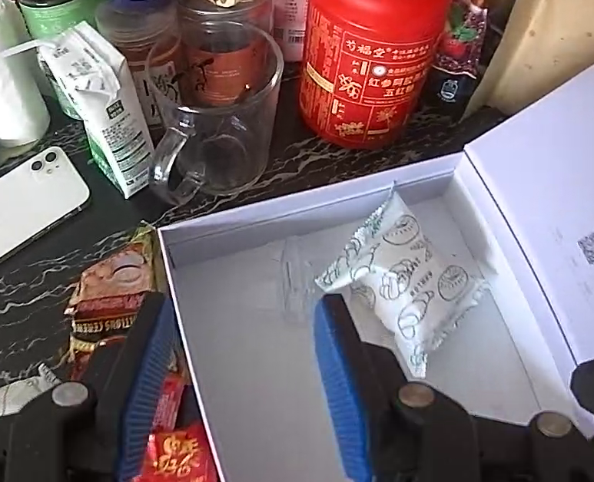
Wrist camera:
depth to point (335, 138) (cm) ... 38
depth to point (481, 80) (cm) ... 36
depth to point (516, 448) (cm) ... 7
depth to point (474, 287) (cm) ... 31
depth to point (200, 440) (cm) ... 26
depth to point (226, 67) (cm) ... 33
